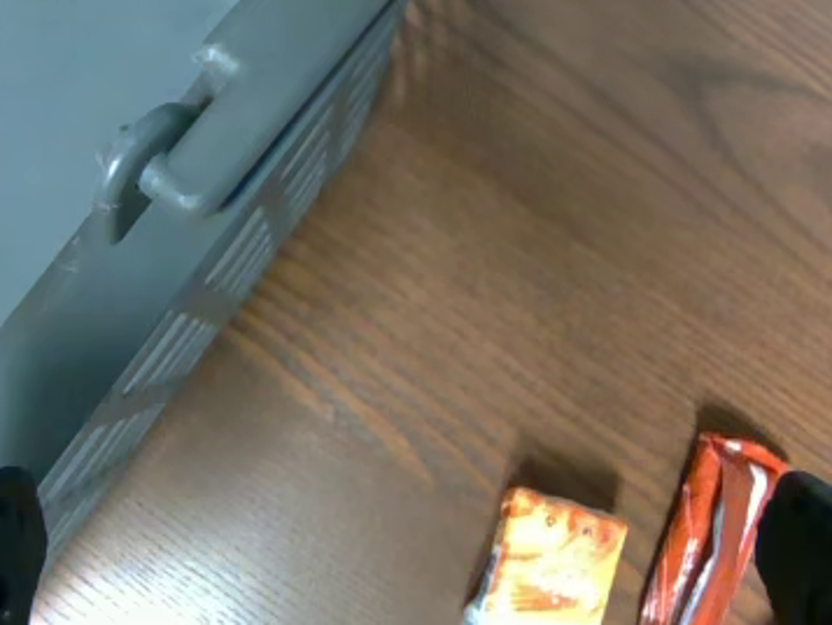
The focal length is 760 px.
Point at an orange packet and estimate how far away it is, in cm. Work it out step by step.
Position in the image: (532, 619)
Opposite edges: (488, 571), (604, 603)
Span in pixels = sqrt((604 - 488)^2 + (603 - 571)^2) = 120 px
Real span ≈ 5.2 cm
Distance = focal length * real span / span in pixels = 760 * 5.2 / 120 = 32.9 cm
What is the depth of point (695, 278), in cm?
38.6
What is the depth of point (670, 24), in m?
0.41
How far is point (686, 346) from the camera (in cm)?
37.9
